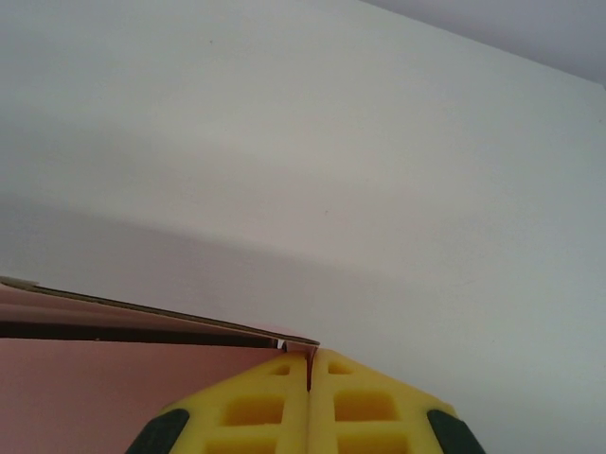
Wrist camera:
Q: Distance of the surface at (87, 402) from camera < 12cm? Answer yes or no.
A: No
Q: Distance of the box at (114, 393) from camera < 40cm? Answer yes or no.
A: Yes
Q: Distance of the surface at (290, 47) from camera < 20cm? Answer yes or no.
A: No
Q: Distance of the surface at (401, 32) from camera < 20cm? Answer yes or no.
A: No
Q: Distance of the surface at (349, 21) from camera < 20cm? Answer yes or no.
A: No
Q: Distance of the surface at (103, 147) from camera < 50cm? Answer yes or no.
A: Yes
